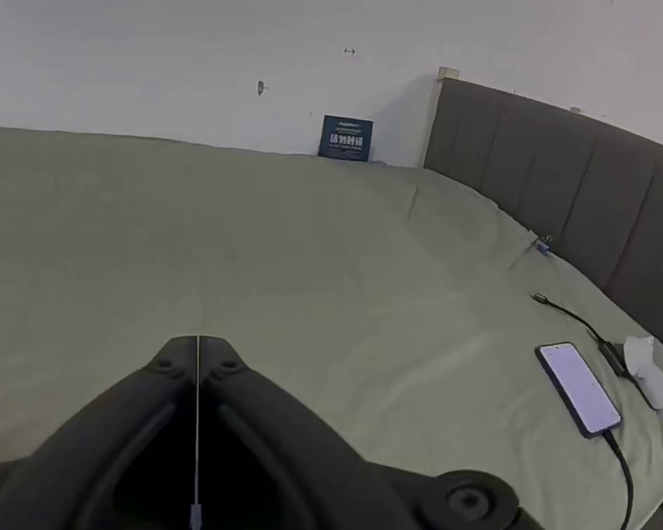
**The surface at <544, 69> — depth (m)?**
1.398 m

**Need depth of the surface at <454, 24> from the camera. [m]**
1.179 m

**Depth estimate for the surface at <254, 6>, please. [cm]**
95.4 cm

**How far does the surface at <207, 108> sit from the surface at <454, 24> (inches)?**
35.4 in

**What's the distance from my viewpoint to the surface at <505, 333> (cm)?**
55.9 cm

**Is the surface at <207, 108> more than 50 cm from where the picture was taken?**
yes

